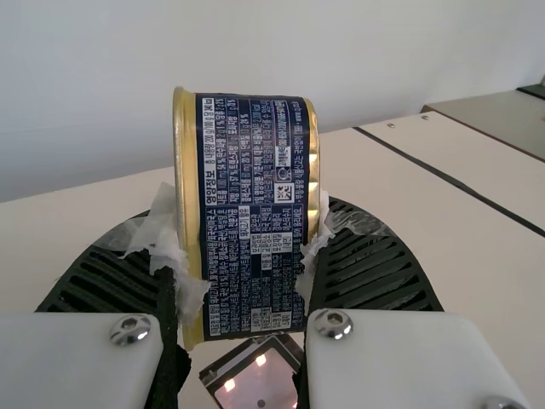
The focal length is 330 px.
* **camera range to point <484, 67> (centimeters):** 75
* **point <438, 250> depth from viewpoint (centimeters):** 32
* **d(point <232, 128>, point <484, 67>) (centimeters):** 87
* **point <175, 243> distance from viewpoint (centimeters):** 10
